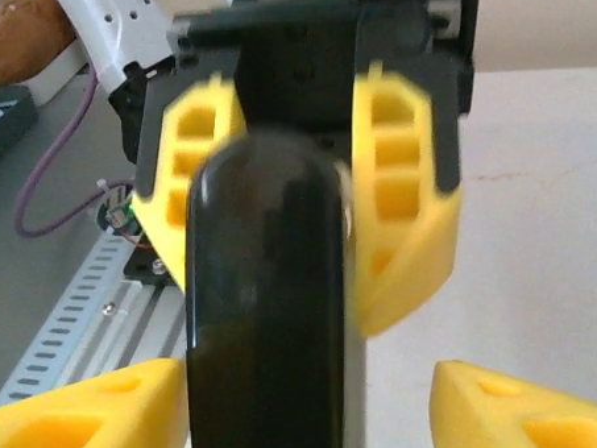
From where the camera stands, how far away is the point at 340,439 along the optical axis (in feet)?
0.275

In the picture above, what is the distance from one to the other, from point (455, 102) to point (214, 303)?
8.0 cm

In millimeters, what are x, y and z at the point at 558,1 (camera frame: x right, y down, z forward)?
(312, -266, 602)

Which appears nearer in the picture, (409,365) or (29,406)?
(29,406)

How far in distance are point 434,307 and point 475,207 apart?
0.373 ft

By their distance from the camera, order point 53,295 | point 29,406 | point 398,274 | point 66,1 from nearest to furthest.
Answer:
point 29,406, point 398,274, point 66,1, point 53,295

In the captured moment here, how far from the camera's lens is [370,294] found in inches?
4.56

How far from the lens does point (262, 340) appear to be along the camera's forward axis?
0.271 feet

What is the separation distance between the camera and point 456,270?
393 mm

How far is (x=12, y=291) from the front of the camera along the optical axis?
45.3 centimetres

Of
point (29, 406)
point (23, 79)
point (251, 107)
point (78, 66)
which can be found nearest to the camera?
point (29, 406)

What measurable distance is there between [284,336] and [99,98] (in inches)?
27.71

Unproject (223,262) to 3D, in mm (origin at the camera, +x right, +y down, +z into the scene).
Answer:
(-12, 6, 83)

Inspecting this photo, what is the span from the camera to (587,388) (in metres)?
0.312

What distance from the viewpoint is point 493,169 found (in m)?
0.472

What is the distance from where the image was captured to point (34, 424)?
0.071 meters

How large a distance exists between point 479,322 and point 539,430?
303 millimetres

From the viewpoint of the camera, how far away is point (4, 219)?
1.742 feet

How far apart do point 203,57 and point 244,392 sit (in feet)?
0.335

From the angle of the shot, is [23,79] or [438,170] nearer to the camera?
[438,170]

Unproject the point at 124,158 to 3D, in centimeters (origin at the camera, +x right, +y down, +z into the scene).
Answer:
(-19.6, -7.4, 58.1)

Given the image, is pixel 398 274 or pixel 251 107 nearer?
pixel 398 274
